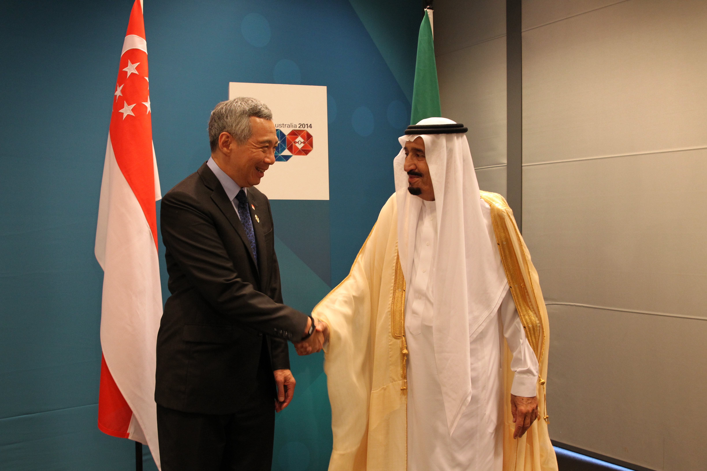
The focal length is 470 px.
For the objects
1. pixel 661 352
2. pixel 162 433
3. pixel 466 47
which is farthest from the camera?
pixel 466 47

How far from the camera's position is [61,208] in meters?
2.52

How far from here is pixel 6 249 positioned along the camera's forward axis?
7.97ft

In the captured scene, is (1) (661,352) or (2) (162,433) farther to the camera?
(1) (661,352)

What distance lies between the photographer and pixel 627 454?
2.89m

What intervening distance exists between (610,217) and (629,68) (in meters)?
0.91

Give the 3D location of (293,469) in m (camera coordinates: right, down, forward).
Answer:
(-0.38, 1.51, 3.03)

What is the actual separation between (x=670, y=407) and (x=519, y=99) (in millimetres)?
2172

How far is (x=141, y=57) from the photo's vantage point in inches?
91.1

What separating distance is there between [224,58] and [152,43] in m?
0.40

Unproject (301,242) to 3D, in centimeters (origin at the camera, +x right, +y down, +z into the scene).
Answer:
(-34, 4, 307)

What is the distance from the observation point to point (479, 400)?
181 centimetres

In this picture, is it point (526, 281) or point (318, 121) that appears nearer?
point (526, 281)

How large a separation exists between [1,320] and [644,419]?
11.9 feet

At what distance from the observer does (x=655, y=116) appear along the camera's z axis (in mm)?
2758

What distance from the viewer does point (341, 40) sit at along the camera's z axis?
3.17 m

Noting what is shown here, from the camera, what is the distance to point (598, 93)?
9.78ft

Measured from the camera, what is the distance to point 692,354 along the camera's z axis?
2654mm

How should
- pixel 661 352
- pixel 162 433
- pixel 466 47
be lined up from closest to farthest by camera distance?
pixel 162 433 → pixel 661 352 → pixel 466 47

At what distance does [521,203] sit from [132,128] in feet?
8.37

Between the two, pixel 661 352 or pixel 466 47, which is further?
pixel 466 47

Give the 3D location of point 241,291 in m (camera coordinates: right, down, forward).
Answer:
(-0.42, 0.21, 1.75)

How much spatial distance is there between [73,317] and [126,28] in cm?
163
